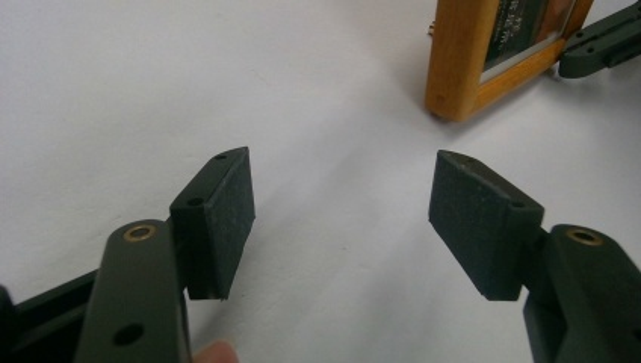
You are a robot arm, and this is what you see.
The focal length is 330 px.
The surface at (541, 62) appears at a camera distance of 18.1 cm.
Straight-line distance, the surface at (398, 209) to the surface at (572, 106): 15.0 cm.
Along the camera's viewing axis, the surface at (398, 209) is 13.8 cm out.
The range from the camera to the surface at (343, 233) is 12.7 cm.
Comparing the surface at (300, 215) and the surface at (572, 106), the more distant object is the surface at (572, 106).
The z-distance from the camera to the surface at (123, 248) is 6.4 cm.
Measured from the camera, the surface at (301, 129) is 14.7 cm away.
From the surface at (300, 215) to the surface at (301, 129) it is 4.2 cm.
